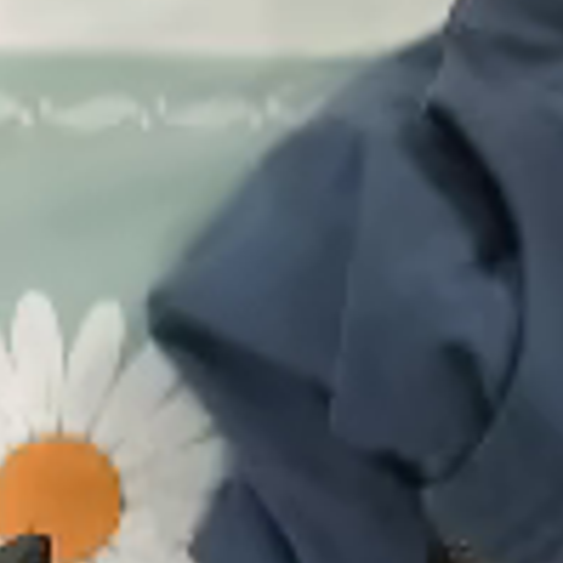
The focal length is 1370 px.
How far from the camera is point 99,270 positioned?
0.39 meters

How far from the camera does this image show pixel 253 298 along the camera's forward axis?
14.29 inches

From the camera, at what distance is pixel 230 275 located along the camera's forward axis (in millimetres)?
369

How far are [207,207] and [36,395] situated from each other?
2.98 inches

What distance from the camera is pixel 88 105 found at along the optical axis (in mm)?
397

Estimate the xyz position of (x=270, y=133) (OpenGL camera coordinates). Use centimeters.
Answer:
(-0.3, 4.4, -41.6)

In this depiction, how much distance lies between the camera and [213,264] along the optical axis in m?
0.38

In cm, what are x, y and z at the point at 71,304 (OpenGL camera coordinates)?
(-5.9, -0.6, -38.6)

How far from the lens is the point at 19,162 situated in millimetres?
387

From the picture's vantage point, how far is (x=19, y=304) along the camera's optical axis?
380 millimetres

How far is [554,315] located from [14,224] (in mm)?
161

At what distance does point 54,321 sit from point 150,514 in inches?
2.41

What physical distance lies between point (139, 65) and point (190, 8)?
0.03 m

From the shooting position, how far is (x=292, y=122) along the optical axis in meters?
0.42

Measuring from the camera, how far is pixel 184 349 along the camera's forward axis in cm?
37.9

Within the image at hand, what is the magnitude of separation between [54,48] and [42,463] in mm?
119

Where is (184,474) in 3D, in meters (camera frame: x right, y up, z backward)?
(-0.028, -0.055, -0.389)

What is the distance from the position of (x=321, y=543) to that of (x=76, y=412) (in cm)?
7.7
